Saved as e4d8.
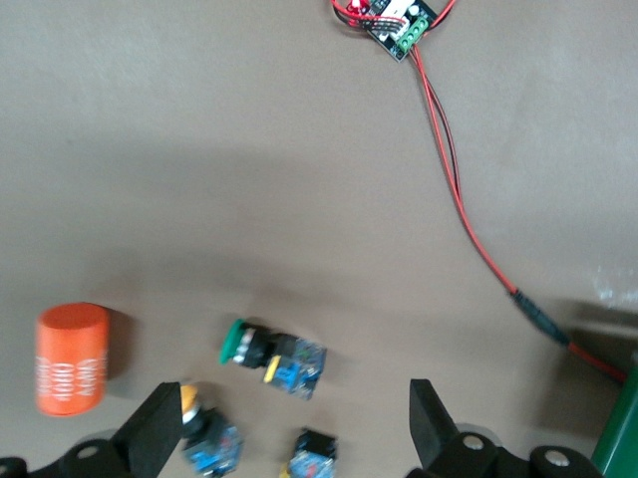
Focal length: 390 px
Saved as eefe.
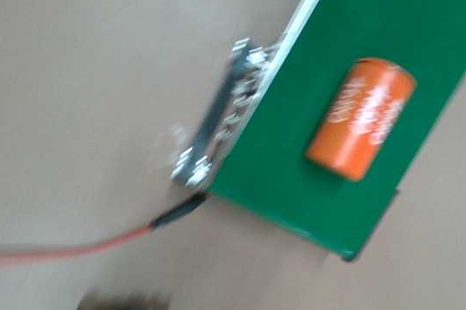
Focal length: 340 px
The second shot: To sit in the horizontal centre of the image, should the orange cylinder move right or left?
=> Left
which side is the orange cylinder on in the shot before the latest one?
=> Left
